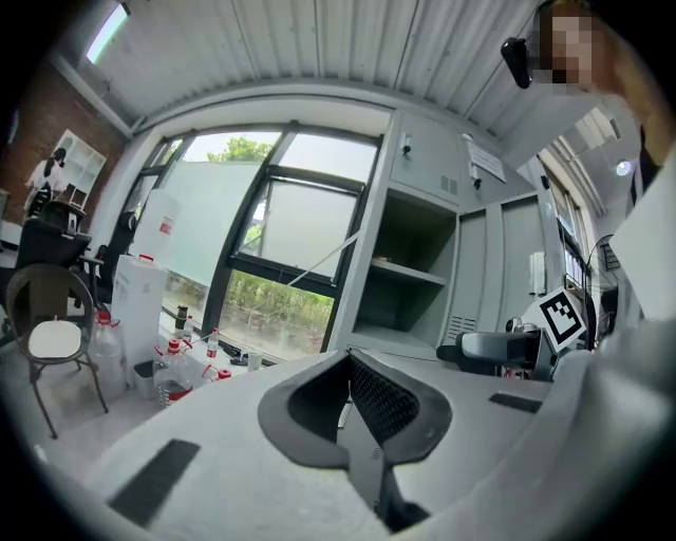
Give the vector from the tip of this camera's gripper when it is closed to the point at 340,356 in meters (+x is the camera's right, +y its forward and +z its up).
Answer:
(-0.009, -0.013, -0.002)

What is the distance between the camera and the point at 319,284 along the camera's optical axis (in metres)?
1.075

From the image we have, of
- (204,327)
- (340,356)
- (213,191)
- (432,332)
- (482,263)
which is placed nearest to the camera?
(340,356)

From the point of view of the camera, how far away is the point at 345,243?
0.827 metres

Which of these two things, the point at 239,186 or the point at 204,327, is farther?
the point at 239,186

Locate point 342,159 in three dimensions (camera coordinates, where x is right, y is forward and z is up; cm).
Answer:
(-0.1, 128.4, 102.1)

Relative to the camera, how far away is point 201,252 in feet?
3.703

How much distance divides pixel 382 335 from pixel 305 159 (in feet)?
5.094

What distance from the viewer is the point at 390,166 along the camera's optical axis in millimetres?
440

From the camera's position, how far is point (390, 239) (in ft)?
2.691

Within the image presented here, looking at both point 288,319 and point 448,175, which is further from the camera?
point 288,319

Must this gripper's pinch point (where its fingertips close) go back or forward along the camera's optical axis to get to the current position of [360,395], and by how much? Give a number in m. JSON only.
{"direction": "back", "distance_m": 0.022}

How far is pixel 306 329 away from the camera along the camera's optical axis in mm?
1095

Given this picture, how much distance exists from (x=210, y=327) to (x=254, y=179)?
122.6 centimetres

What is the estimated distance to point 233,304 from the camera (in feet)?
3.601

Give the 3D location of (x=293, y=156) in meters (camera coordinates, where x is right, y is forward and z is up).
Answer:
(-0.468, 1.283, 1.073)

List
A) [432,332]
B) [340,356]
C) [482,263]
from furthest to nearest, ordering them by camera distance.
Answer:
[432,332], [482,263], [340,356]

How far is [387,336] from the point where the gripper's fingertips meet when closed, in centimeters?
38.1

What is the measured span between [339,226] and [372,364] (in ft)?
3.878

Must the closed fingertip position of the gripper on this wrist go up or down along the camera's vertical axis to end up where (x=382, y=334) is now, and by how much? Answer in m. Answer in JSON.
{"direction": "down", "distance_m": 0.143}

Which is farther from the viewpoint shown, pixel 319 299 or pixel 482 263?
pixel 319 299

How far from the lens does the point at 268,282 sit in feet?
3.697

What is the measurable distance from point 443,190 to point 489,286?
0.329 metres

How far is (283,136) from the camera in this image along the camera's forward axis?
3.916ft

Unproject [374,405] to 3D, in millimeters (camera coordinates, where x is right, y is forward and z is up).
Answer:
(18, 75, -78)

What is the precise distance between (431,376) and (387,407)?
0.028 m

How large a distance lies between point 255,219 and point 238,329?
89.4cm
